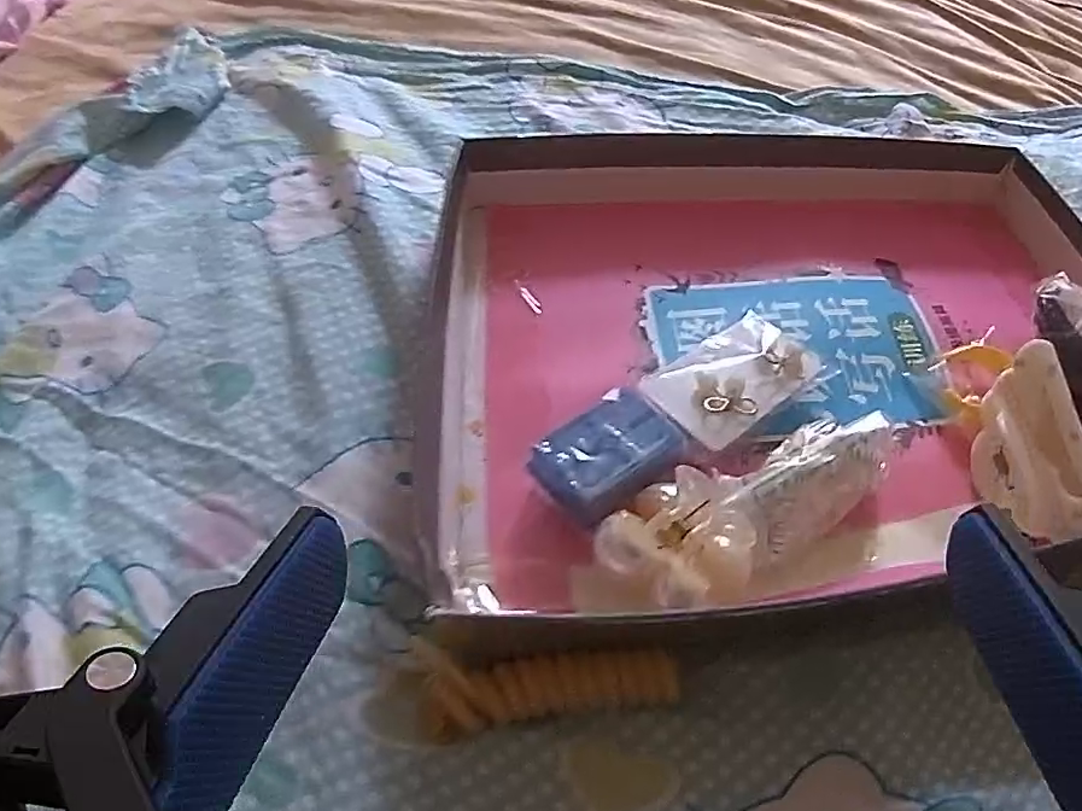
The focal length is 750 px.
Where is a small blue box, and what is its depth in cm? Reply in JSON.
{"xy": [619, 447], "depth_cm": 23.3}
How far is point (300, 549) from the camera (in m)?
0.096
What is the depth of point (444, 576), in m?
0.194
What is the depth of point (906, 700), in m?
0.198
